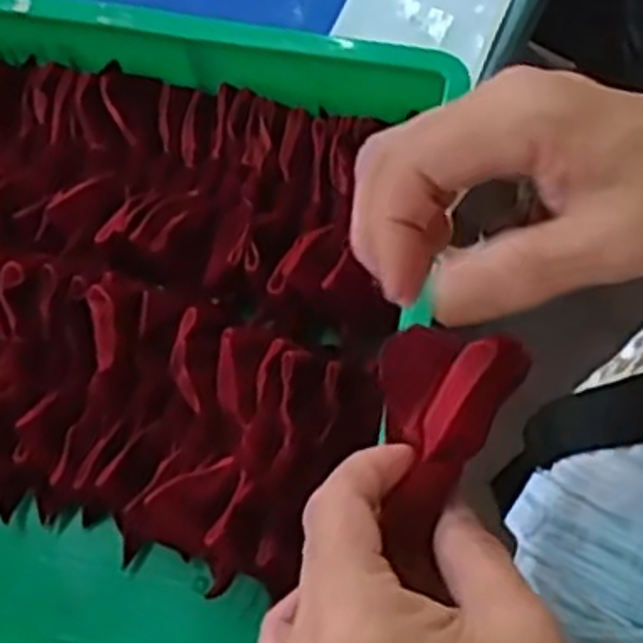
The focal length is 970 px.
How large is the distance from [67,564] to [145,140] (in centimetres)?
25.3

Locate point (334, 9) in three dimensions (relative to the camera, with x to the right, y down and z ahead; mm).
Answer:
(9, -225, 686)

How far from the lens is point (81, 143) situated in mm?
603

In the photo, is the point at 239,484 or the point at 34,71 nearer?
the point at 239,484

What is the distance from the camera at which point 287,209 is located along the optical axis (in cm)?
57.4

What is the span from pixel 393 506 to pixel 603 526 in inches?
3.08

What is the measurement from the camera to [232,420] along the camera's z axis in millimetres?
549

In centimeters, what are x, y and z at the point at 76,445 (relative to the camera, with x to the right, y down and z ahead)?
(-13.0, 6.6, 53.6)

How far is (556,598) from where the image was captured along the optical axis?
1.071 ft

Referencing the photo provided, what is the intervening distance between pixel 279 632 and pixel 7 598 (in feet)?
0.953

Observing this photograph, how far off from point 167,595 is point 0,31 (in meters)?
0.357

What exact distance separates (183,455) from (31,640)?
0.126m

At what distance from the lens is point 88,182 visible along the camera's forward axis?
597 mm

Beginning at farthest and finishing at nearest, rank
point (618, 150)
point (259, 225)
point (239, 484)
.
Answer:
point (259, 225) → point (239, 484) → point (618, 150)

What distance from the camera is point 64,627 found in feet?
1.801

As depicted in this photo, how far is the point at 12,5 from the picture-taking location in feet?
1.943

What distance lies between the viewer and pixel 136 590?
1.797ft

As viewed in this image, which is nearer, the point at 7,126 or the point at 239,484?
the point at 239,484

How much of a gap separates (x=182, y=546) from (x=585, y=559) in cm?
26.0

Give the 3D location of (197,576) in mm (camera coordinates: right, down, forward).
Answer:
(-67, 138, 544)

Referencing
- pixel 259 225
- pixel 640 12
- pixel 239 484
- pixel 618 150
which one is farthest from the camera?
pixel 640 12

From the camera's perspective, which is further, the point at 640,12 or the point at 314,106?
the point at 640,12

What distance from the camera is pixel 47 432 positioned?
53.9 centimetres
